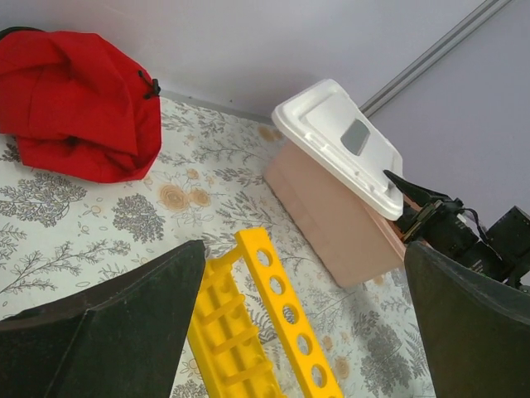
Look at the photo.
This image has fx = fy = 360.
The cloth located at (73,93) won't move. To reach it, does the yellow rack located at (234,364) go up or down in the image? Up.
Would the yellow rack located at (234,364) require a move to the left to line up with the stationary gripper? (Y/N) N.
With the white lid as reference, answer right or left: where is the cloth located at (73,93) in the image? Left.
